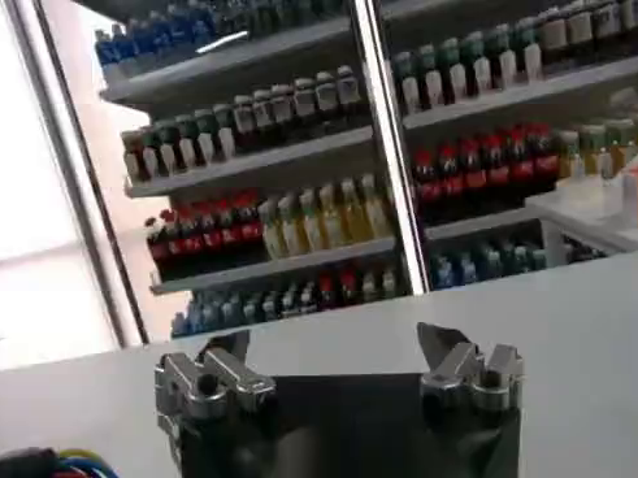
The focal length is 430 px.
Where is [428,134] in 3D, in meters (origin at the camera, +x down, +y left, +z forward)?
(-0.371, -0.390, 1.535)

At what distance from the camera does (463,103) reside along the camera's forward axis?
131.2 centimetres

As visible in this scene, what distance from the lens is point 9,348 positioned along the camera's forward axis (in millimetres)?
2483

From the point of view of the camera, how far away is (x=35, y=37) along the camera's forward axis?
2.104 meters

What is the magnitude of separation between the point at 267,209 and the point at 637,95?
4.451ft

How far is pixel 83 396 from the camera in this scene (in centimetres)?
58.7

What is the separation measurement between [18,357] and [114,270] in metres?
0.881

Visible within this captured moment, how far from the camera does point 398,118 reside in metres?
1.216

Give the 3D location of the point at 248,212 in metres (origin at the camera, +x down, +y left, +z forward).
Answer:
(-0.090, 0.238, 1.473)

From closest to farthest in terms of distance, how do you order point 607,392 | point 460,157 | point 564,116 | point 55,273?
1. point 607,392
2. point 460,157
3. point 564,116
4. point 55,273

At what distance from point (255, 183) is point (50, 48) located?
31.36 inches

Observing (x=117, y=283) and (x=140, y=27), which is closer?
(x=140, y=27)

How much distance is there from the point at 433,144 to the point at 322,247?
19.26 inches

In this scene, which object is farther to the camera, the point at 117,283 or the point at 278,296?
the point at 117,283

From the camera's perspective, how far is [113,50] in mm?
1500

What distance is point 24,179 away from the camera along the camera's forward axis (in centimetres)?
225.9

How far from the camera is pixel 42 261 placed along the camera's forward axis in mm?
2335

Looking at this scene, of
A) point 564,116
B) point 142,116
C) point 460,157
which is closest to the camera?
point 460,157

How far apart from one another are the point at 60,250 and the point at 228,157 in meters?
1.398

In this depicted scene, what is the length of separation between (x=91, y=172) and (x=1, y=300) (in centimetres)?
156.3

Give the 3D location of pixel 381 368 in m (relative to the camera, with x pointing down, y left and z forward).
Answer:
(0.142, -0.069, 0.470)

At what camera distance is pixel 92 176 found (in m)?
1.424

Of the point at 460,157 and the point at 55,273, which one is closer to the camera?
the point at 460,157
